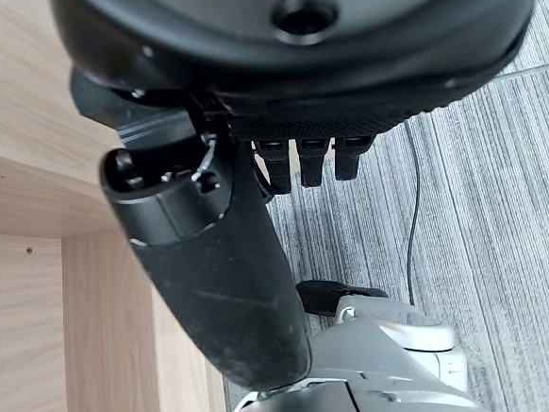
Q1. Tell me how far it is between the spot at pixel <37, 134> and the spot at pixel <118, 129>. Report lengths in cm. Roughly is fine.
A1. Approximately 28 cm.

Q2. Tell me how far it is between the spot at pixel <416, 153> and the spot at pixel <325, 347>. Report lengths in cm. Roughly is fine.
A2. Approximately 50 cm.

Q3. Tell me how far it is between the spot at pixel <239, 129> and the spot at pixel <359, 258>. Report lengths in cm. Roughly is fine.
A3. Approximately 57 cm.

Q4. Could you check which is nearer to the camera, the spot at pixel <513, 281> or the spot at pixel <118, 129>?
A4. The spot at pixel <118, 129>, by the look of it.

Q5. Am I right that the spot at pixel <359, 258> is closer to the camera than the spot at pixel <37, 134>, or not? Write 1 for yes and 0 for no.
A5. 0

